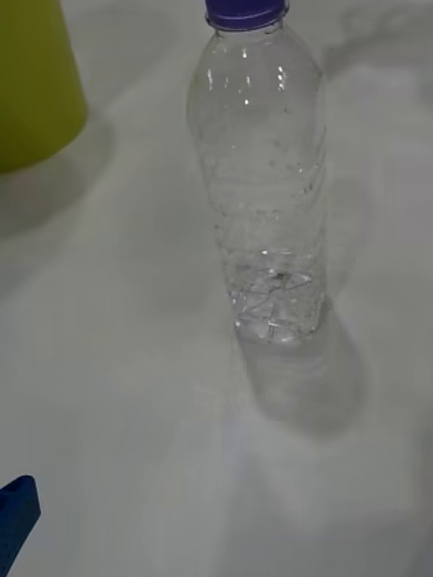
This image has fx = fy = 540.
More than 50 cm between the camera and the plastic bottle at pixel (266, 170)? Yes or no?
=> no
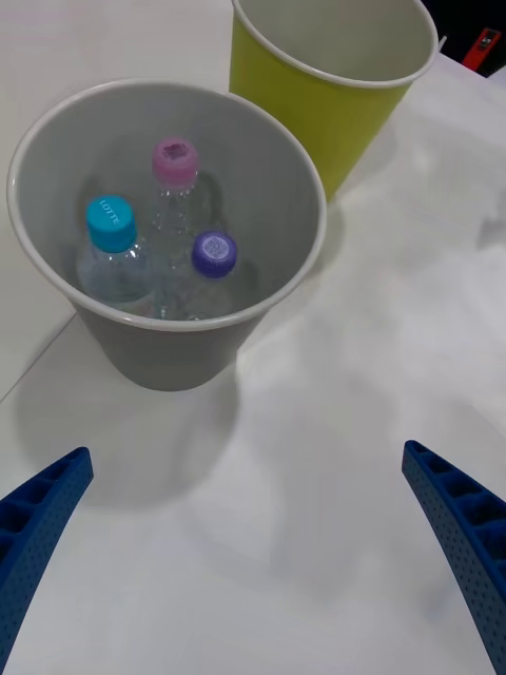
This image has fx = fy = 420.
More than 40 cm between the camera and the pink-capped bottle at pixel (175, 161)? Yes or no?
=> no
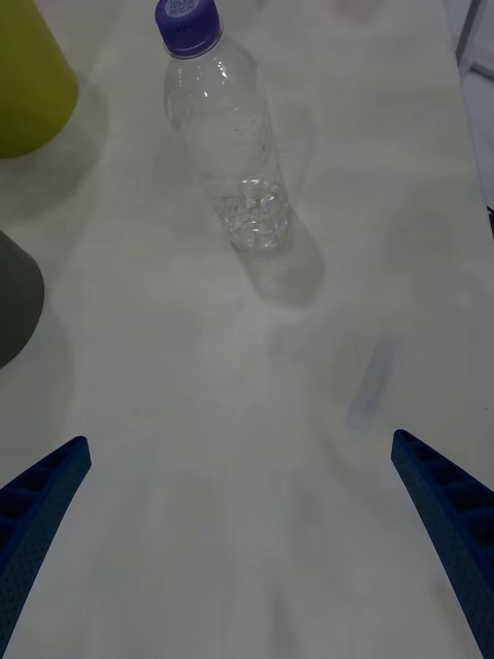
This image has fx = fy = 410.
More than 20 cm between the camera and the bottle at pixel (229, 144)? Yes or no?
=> yes
